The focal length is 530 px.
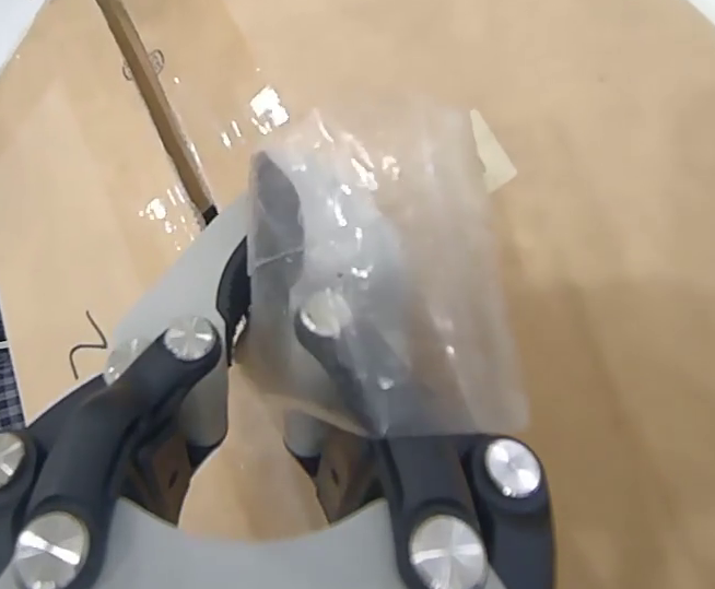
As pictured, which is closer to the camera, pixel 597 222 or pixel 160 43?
pixel 597 222

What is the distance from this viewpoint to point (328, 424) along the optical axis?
91 mm

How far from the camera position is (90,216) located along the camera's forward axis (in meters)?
0.18

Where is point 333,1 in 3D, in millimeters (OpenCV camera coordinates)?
(-6, -80, 133)

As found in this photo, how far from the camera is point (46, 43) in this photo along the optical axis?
0.19 metres

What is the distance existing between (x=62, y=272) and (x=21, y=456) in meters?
0.14

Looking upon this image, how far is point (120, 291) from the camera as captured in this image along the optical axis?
0.17 m

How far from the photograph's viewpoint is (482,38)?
0.12 meters

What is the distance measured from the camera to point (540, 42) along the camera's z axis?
11.2 centimetres

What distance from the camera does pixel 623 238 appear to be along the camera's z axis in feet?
0.35

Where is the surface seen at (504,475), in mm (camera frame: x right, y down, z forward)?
(19, 24, 78)

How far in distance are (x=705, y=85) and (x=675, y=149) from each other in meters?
0.01

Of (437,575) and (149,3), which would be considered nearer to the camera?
(437,575)

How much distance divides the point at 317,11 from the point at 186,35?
52 mm

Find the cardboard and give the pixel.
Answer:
(628, 131)

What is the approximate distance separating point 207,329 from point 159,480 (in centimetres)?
2.4

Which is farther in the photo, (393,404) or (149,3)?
(149,3)

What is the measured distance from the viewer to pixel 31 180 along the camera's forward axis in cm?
19.3
